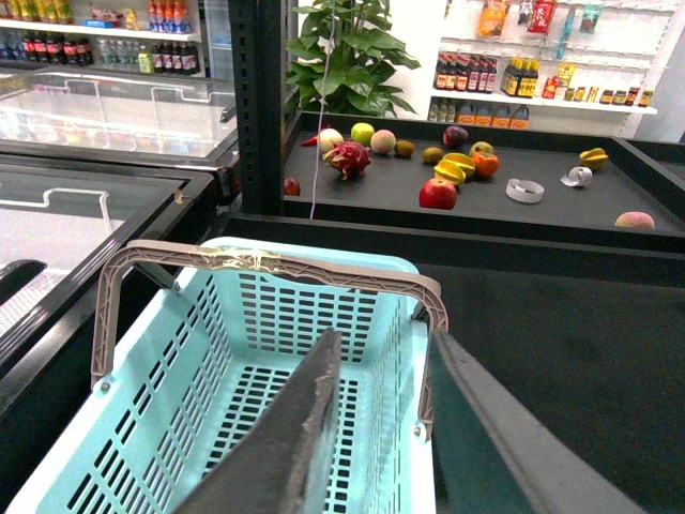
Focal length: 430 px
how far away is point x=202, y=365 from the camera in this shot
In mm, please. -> approx. 534 mm
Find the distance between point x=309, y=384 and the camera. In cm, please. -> approx. 8.0 cm
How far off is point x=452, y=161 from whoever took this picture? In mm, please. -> approx. 1335 mm
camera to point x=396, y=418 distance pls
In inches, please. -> approx. 16.6 in
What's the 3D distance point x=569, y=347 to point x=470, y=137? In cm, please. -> approx. 105.4 cm
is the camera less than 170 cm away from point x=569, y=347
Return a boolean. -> true
